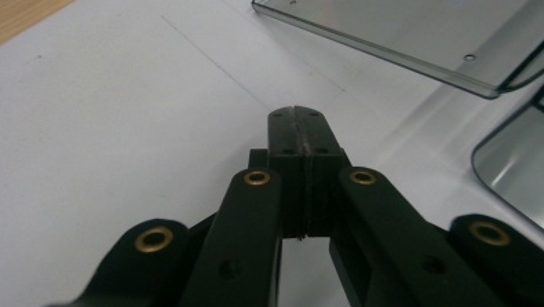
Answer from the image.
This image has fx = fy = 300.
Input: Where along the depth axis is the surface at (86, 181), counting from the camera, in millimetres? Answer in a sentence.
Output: From the viewpoint of this photo, the surface at (86, 181) is 128 millimetres away.
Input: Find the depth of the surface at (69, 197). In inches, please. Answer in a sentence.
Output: The estimated depth of the surface at (69, 197) from the camera is 4.9 inches.
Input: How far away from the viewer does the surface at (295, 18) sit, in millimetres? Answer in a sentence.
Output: From where the picture was taken, the surface at (295, 18) is about 154 millimetres away.
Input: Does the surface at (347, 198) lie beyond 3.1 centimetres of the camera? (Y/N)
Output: Y
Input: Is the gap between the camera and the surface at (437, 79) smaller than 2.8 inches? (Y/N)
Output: N
